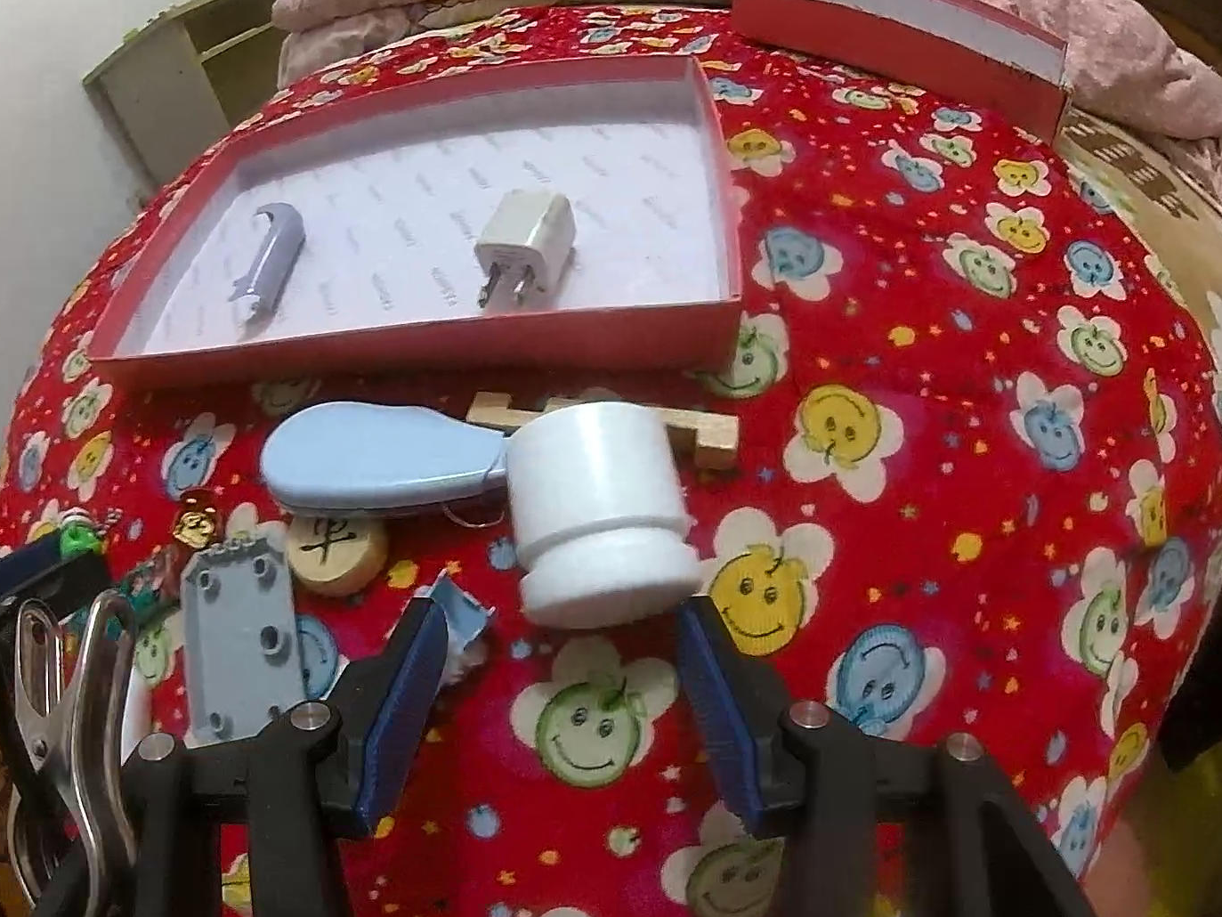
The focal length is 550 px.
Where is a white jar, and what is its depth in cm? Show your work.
Location: (595, 491)
Endpoints: (514, 524), (684, 505)
Size in the image = √((684 - 514)² + (524 - 505)²) = 171 px
True size ≈ 3.7 cm
Depth = focal length × true size / size in the image = 550 × 3.7 / 171 = 11.9 cm
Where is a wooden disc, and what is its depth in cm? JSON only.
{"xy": [333, 555], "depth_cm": 14.4}
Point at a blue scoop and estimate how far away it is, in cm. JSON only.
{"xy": [338, 459], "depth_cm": 14.5}
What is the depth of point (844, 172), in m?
0.20
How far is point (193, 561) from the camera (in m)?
0.15
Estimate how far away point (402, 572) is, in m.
0.15
